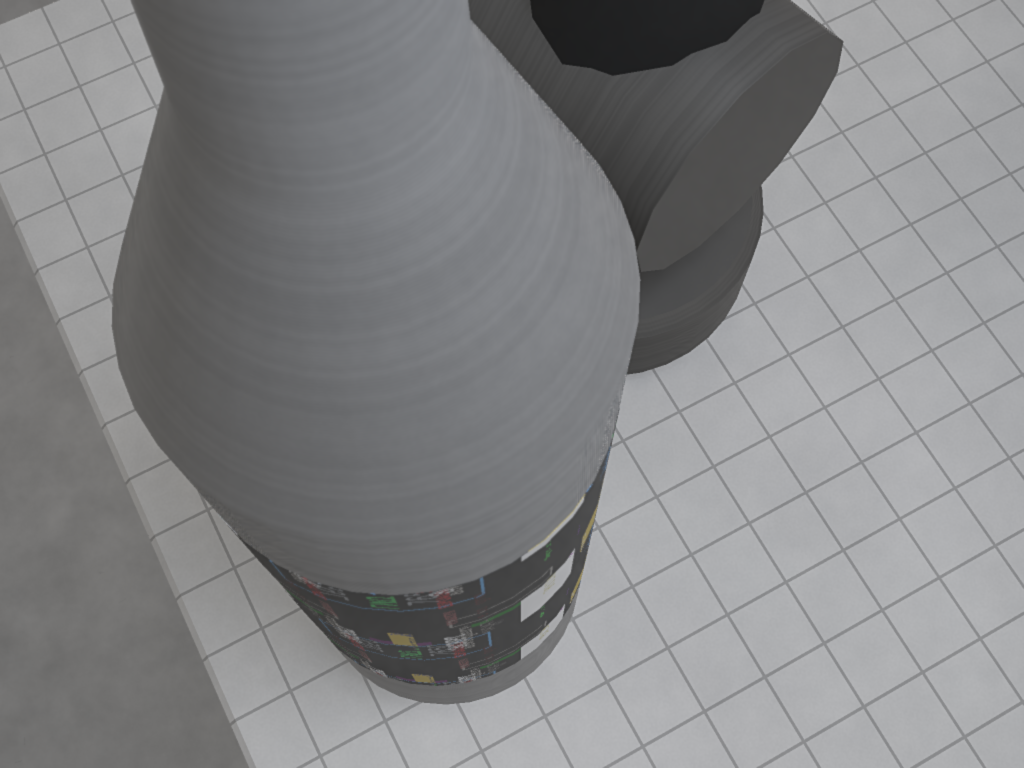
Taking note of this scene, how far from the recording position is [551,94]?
0.886 ft

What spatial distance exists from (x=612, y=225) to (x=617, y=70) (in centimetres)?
10.4

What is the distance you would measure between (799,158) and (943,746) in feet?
0.613

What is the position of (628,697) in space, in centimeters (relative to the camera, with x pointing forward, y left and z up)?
(33.4, -3.2, -8.7)

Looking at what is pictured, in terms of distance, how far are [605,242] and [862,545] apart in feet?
0.716

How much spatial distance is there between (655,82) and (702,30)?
0.015 metres

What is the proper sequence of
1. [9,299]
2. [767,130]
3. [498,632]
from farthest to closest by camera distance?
[9,299] → [767,130] → [498,632]

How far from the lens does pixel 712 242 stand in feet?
1.135

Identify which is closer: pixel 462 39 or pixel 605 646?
pixel 462 39

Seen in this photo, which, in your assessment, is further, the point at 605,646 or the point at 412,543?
the point at 605,646

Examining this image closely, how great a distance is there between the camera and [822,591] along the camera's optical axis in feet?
1.129

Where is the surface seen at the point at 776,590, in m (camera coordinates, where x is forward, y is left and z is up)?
(0.344, -0.075, -0.059)

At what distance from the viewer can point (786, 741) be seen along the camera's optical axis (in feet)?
1.081

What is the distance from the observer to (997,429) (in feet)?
1.187

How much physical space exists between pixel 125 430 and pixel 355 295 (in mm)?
255

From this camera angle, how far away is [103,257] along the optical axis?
0.384 m

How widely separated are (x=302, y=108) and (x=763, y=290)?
0.289 metres

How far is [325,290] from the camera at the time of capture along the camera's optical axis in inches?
5.08

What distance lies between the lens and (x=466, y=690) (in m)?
0.310

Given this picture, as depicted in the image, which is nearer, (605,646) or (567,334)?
(567,334)

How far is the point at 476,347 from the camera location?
14.1cm

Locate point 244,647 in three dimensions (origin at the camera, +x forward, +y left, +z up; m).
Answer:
(0.339, 0.075, -0.074)

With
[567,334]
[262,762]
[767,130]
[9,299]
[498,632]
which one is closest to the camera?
[567,334]
